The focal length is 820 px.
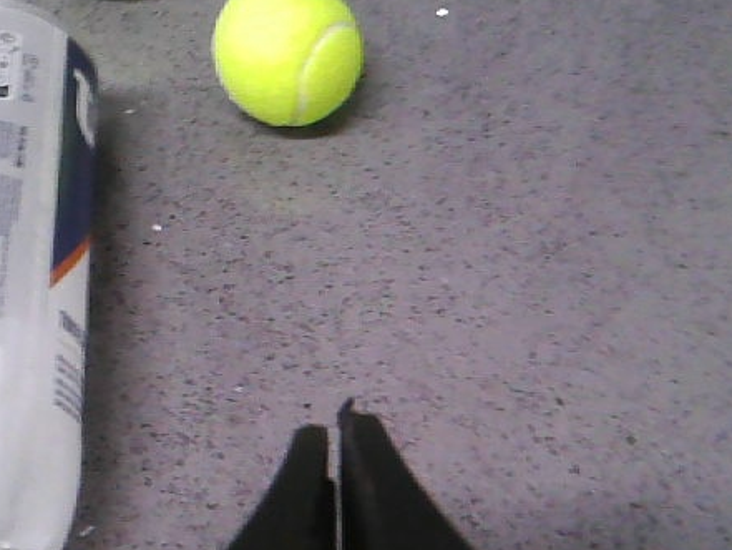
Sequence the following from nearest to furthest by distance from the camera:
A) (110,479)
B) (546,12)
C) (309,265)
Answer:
(110,479) < (309,265) < (546,12)

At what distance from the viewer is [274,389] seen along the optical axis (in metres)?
0.312

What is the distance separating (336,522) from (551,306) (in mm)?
267

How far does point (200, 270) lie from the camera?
339mm

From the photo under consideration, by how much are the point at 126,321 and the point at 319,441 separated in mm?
233

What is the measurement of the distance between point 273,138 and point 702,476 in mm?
229

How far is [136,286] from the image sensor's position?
0.332 metres

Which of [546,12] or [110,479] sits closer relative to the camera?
[110,479]

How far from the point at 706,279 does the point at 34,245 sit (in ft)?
0.895

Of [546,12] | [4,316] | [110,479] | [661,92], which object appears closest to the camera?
[4,316]

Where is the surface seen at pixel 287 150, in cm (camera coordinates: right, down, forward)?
(-3.7, -5.9, 38.1)

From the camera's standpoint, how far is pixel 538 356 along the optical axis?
0.332 m

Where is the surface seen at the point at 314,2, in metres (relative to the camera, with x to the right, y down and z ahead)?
(-0.022, -0.116, 0.348)

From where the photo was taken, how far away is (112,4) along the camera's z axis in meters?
0.429

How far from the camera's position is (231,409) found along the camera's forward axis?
0.306 meters

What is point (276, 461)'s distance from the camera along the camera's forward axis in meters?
0.297

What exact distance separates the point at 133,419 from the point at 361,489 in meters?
0.225

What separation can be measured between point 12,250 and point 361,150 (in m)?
0.177

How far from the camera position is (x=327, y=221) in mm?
360

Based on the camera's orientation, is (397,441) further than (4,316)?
Yes

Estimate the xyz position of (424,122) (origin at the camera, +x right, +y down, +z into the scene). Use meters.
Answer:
(0.028, -0.075, 0.400)

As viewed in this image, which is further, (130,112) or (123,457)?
(130,112)

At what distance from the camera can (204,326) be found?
0.325 m
